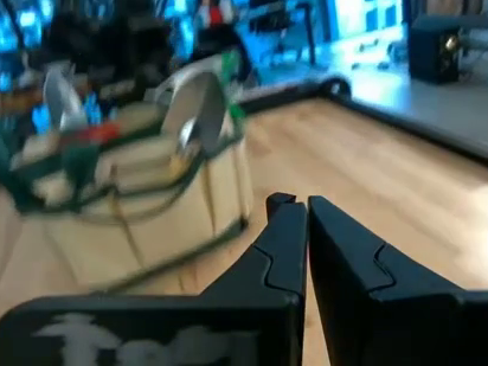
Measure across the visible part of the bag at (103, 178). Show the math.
Physical span ≈ 19.9 cm
Endpoints: (10, 191), (245, 160)
Span in the image = √((245 - 10)² + (191 - 160)²) = 237 px
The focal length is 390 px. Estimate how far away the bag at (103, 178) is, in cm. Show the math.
Distance from the camera = focal length · physical span / span in the image = 390 · 19.9 / 237 = 32.7 cm
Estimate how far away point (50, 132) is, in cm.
35.6
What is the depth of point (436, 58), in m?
3.294
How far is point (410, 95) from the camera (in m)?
3.262
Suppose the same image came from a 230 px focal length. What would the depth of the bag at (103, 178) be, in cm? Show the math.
Distance from the camera = focal length · physical span / span in the image = 230 · 19.9 / 237 = 19.3 cm
